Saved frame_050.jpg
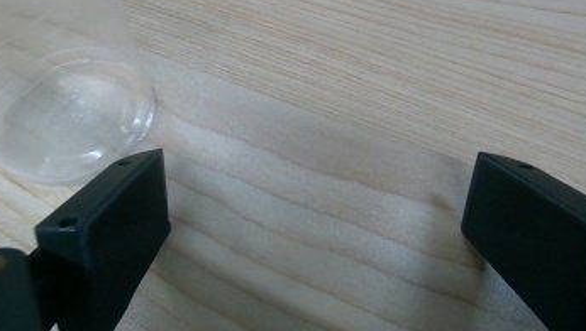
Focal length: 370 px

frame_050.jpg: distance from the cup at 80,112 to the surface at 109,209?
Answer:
6.8 cm
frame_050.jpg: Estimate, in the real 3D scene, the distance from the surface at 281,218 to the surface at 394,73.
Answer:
6.3 cm
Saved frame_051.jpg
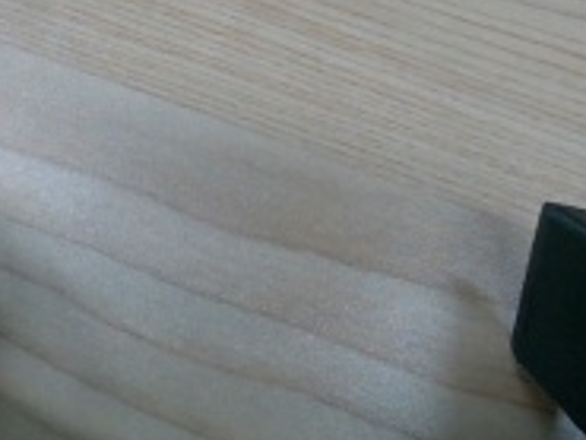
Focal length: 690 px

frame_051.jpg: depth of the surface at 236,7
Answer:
12.9 cm
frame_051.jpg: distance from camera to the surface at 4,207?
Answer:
10.4 cm
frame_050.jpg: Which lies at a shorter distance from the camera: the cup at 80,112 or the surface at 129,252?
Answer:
the surface at 129,252
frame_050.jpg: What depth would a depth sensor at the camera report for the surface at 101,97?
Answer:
11.8 cm
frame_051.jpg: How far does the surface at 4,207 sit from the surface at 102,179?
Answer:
1.6 cm
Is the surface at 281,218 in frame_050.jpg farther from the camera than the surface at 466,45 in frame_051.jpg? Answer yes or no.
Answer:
no
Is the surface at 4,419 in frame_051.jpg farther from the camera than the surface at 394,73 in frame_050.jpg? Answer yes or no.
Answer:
no
